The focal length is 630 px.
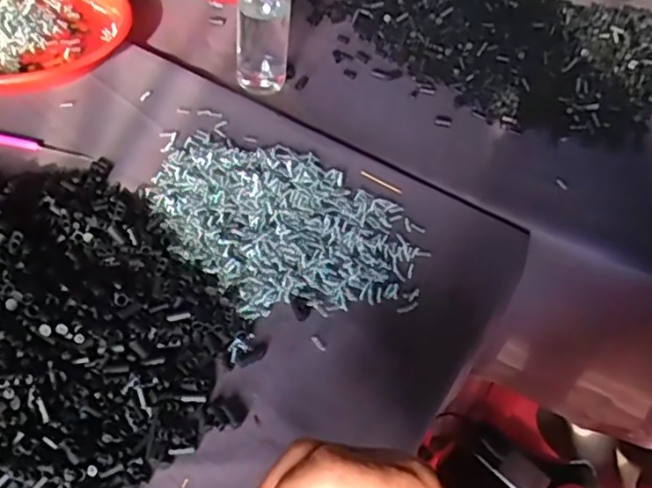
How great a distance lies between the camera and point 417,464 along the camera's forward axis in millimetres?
278

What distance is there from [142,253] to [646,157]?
56.2 centimetres

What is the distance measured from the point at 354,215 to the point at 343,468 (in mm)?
361

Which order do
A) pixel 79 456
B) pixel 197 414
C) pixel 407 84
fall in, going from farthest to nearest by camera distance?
pixel 407 84
pixel 197 414
pixel 79 456

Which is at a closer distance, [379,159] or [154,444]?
[154,444]

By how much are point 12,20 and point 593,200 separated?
2.208 feet

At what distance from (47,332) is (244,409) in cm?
14.7

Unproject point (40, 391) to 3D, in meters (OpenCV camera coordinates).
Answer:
(-0.184, 0.095, 0.394)

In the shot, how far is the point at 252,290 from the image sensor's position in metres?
0.52

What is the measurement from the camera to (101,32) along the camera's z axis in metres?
0.75

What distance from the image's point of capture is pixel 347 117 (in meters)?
0.73

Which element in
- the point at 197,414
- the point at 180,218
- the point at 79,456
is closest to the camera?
the point at 79,456

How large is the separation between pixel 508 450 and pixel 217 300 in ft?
2.09

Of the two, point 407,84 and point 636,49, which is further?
point 636,49

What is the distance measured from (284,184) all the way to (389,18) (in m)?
0.35

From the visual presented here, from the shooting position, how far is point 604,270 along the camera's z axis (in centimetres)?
60.5

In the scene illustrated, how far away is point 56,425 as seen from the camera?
39.2 centimetres

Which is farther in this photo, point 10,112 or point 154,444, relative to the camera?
point 10,112

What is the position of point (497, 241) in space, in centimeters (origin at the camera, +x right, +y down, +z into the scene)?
(16.2, -0.2, 60.7)

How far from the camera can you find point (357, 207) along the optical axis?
0.61 m

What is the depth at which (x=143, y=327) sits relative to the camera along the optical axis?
45.4 cm

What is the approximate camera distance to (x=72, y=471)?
1.243 ft

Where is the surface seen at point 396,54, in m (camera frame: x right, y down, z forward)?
(0.088, -0.240, 0.811)
